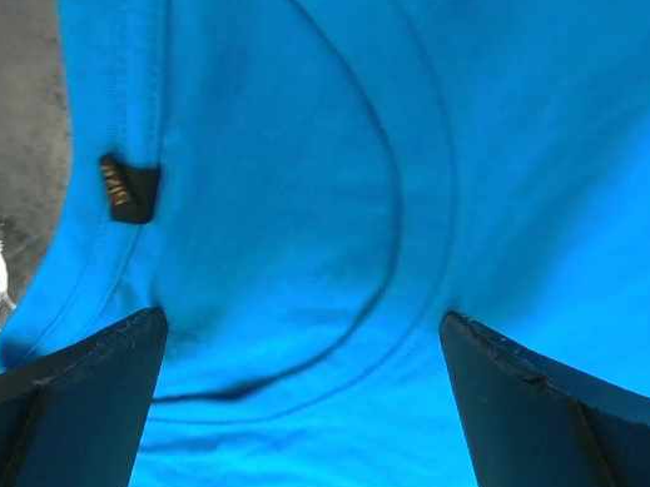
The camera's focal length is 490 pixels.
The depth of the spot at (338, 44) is 4in.
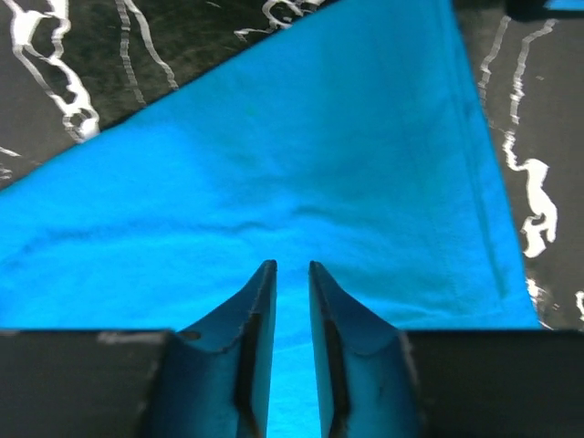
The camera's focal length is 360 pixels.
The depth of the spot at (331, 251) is 7in.
